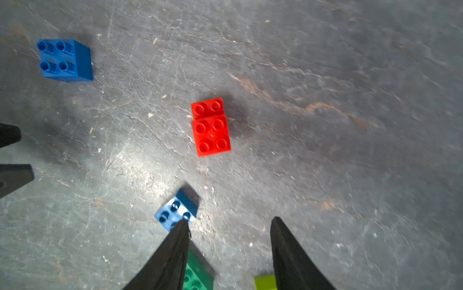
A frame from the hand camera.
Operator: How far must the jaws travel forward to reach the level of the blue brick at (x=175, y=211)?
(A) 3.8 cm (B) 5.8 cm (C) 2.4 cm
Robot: B
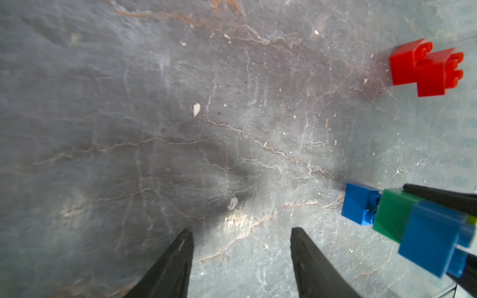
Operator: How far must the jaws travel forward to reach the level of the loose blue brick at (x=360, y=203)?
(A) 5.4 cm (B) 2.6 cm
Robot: A
